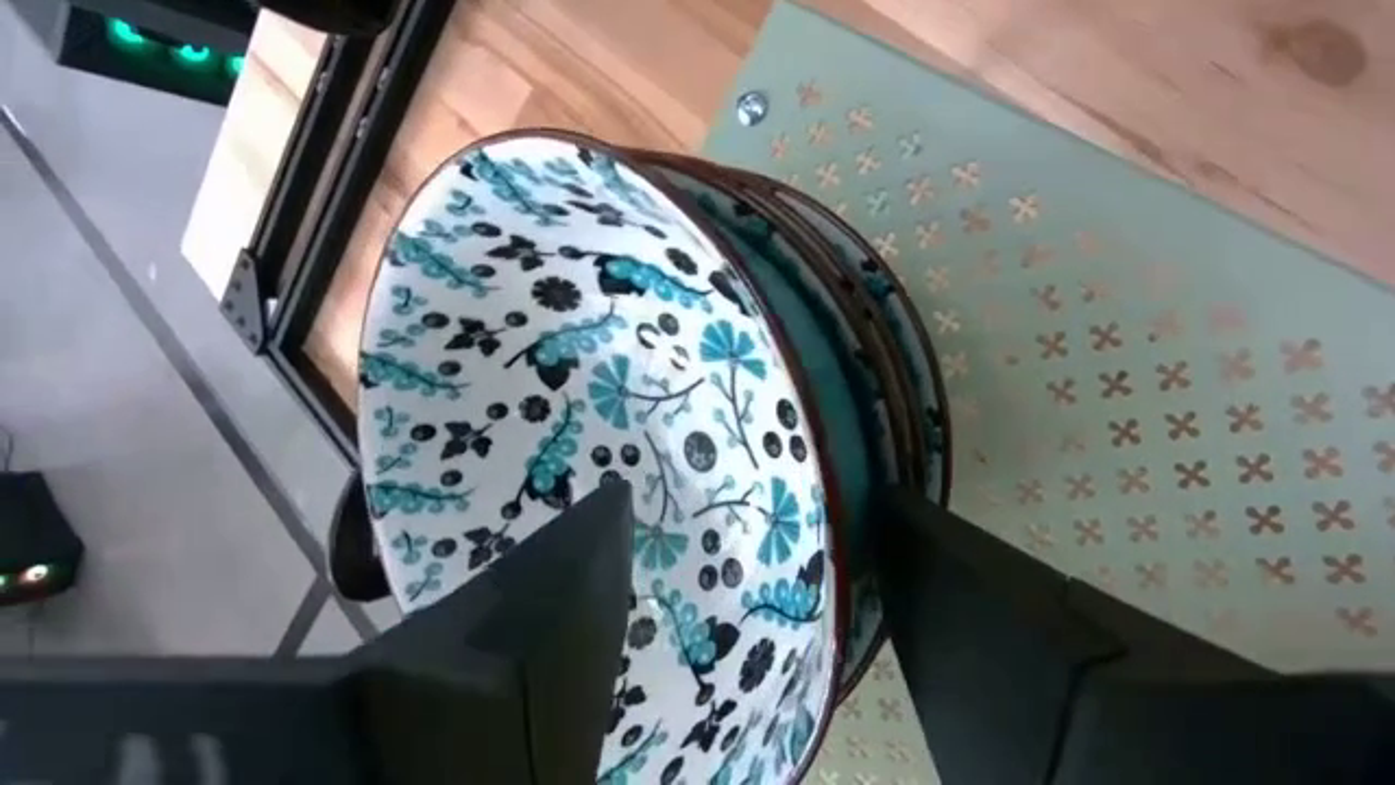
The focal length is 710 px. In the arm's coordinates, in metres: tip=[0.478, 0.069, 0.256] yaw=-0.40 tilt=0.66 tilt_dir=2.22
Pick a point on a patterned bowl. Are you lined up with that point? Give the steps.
Patterned bowl: pixel (574, 367)
Where the gripper would land, going straight down: (942, 460)
Offset right in the image: about -0.067 m
Offset up in the image: about 0.024 m
Image right, in the arm's axes = (cos(yaw), sin(yaw)) = (cos(-0.40), sin(-0.40)) = (0.921, -0.389)
Image up, in the arm's axes = (-sin(yaw), cos(yaw)) = (0.389, 0.921)
Move = offset right * image right + offset up * image up = -0.067 * (0.921, -0.389) + 0.024 * (0.389, 0.921) = (-0.052, 0.048) m
Goal = tip + move = (0.478, 0.069) + (-0.052, 0.048) = (0.426, 0.117) m
Distance to move = sqrt((-0.052)^2 + 0.048^2) = 0.071 m
Lined up (within 0.02 m)? 0.071 >= 0.02, so no
